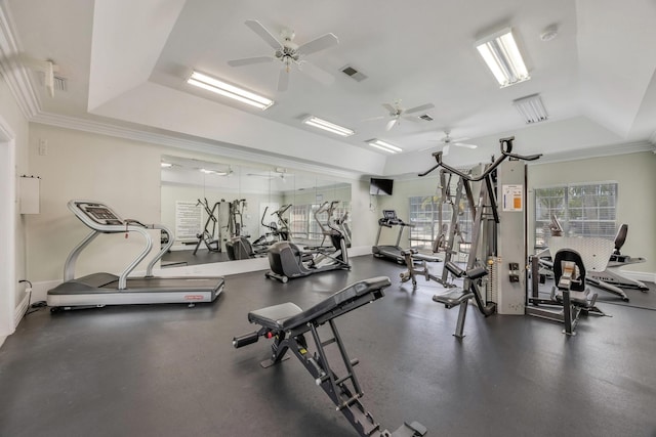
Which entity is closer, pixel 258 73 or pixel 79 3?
pixel 79 3

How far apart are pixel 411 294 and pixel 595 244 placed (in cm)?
249

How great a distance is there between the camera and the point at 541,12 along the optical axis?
8.83ft

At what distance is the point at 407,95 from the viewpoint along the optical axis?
452cm

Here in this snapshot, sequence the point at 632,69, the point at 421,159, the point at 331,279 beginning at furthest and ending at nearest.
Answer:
1. the point at 421,159
2. the point at 331,279
3. the point at 632,69

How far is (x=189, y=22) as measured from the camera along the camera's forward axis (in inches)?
111

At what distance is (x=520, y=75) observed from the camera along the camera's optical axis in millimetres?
3764

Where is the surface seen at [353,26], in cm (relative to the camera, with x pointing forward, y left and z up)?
(292, -28, 213)

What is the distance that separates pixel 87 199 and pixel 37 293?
152 cm

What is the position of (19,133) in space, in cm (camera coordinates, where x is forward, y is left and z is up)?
(338, 394, 109)

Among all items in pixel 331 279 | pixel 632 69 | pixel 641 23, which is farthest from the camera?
pixel 331 279

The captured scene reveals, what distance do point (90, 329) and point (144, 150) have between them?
127 inches

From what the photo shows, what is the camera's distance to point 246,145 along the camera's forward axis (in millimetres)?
5617

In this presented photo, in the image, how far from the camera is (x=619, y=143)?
5.20 metres

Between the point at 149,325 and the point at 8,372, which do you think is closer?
the point at 8,372

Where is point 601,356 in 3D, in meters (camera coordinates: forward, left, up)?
(2.39, -2.48, -1.26)

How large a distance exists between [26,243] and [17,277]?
0.80 m

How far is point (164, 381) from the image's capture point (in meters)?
2.01

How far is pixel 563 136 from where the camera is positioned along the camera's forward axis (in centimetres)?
555

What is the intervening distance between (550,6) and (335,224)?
5215 millimetres

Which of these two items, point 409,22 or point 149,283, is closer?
point 409,22

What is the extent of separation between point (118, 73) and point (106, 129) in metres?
1.62

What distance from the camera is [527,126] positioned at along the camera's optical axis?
19.2 feet
